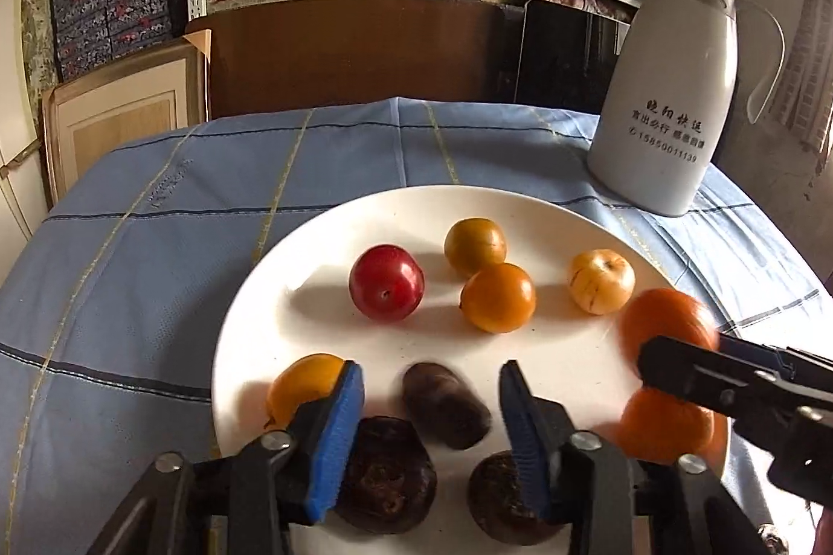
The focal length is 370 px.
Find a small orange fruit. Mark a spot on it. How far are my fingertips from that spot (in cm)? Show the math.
Where the fingertips would meet: pixel (428, 376), depth ≈ 13.1 cm
Small orange fruit: pixel (496, 299), depth ≈ 17.9 cm
Ahead = object depth − fingertip depth = 17.9 − 13.1 = 4.8 cm
Right of the fingertips ≈ 3.3 cm
Down from the fingertips ≈ -2.5 cm
Straight-line distance = √(ahead² + right² + down²) = √(4.8² + 3.3² + (-2.5)²) = 6.3 cm
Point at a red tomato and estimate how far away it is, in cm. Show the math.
Location: (386, 283)
Edge pixels: (359, 257), (412, 310)
Size in pixels = √((412 − 359)² + (310 − 257)²) = 75 px
Actual size ≈ 3.7 cm
Distance from the camera = focal length × actual size ÷ size in pixels = 370 × 3.7 ÷ 75 = 18.3 cm
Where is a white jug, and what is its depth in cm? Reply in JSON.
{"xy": [671, 87], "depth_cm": 25.9}
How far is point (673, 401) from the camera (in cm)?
12.4
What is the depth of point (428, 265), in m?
0.230
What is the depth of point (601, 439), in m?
0.074
